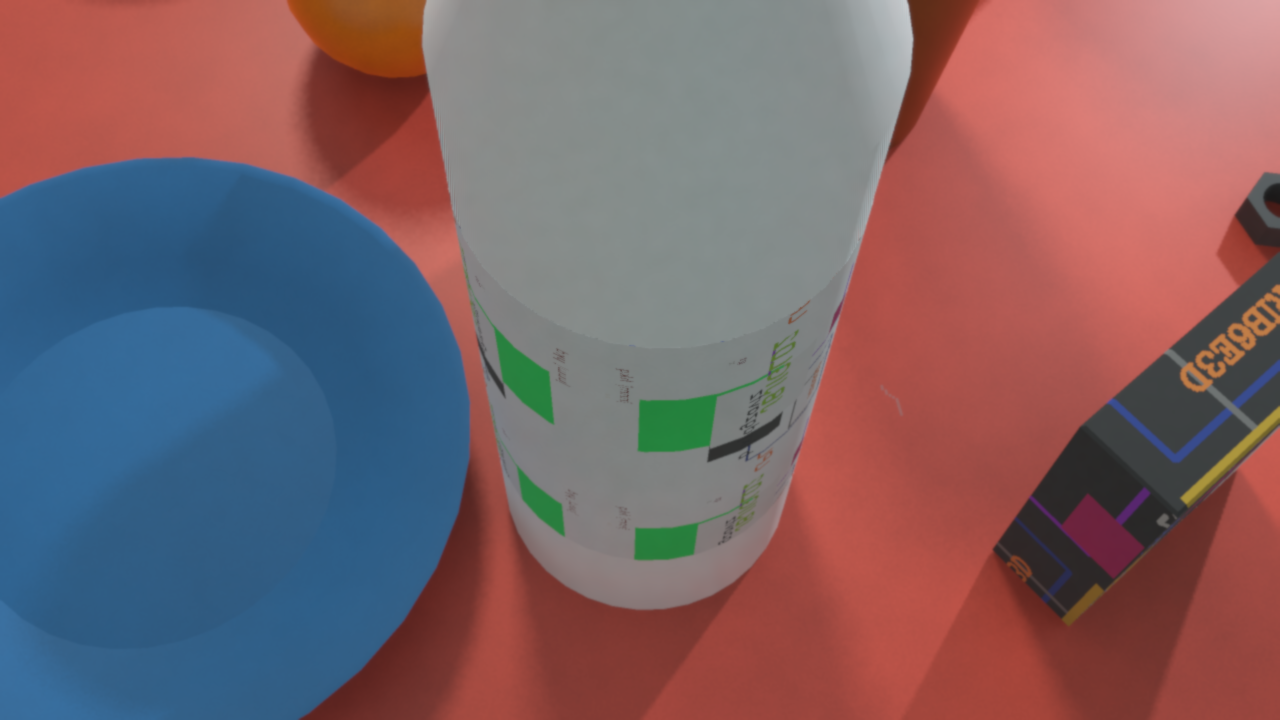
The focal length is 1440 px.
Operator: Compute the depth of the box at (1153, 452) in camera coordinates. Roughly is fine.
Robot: 31 cm
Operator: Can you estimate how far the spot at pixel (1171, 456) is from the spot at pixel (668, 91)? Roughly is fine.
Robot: 17 cm
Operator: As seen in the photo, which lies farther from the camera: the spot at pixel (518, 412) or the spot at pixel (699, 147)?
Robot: the spot at pixel (518, 412)
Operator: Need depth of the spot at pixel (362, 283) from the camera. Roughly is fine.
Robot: 40 cm
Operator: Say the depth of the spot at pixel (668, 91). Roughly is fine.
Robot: 19 cm
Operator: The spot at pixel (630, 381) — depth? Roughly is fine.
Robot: 25 cm
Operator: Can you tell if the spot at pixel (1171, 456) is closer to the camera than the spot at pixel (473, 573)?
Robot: yes
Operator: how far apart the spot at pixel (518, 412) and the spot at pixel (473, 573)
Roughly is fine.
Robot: 10 cm
